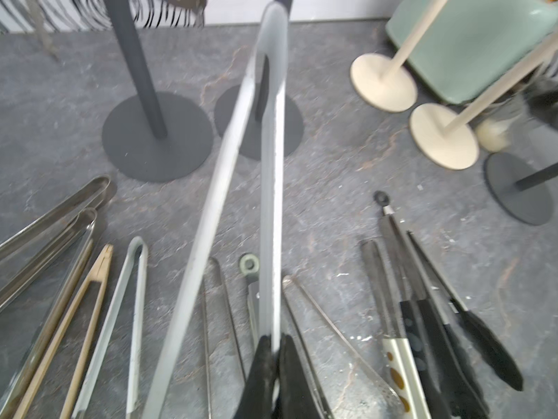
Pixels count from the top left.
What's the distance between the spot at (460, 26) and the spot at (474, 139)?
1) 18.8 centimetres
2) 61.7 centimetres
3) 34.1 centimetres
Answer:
1)
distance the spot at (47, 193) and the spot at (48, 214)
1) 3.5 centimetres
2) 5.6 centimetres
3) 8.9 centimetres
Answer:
1)
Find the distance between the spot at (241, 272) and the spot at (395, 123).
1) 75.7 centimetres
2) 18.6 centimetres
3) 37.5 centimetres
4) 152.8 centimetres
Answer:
3)
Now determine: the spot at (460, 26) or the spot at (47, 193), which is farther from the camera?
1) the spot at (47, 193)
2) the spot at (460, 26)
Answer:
2)
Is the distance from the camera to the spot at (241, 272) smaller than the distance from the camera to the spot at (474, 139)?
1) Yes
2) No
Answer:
1)
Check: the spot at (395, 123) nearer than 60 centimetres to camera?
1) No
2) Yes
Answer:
2)
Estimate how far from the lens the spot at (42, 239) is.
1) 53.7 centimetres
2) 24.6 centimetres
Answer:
2)
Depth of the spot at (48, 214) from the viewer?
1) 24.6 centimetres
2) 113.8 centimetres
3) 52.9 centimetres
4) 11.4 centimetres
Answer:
1)
